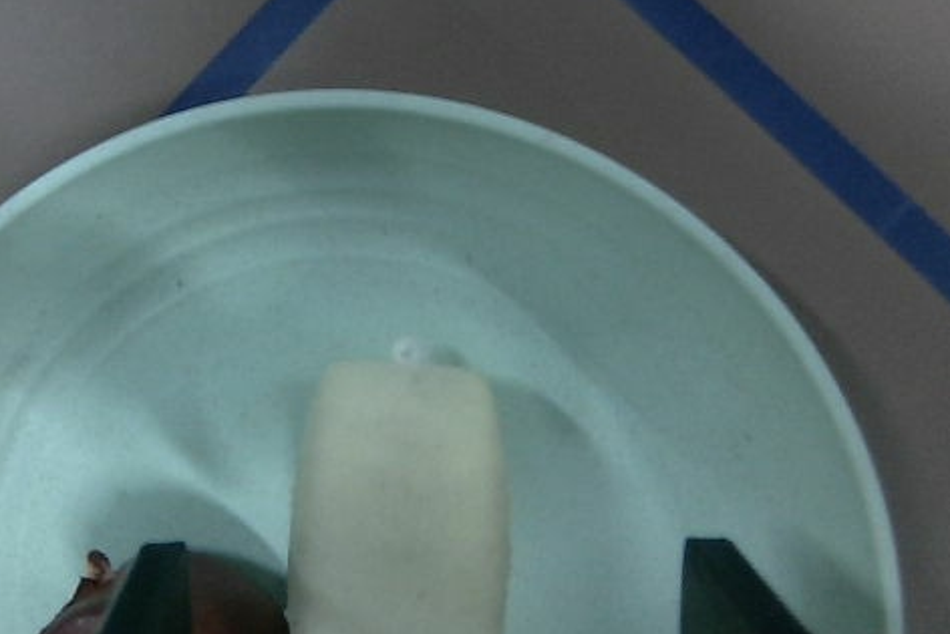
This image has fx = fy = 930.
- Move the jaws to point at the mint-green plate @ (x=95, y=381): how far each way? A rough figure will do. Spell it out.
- Sixty-six millimetres to the left / twenty-five millimetres up.
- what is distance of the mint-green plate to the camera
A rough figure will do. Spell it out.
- One hundred eighty-nine millimetres.
